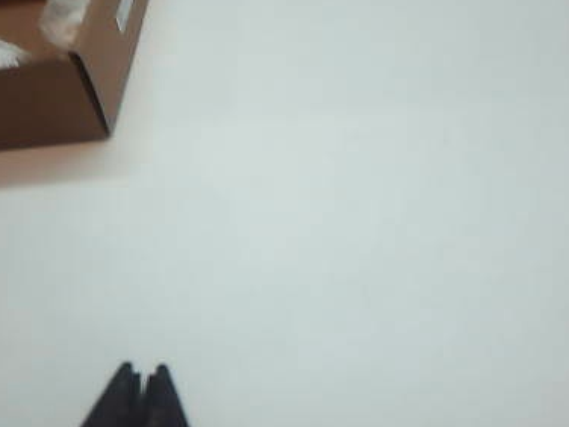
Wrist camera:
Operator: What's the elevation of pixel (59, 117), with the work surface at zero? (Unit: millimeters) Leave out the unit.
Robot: 21
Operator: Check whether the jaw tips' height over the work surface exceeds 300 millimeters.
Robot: Nope.
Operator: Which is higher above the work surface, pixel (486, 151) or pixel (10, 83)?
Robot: pixel (10, 83)
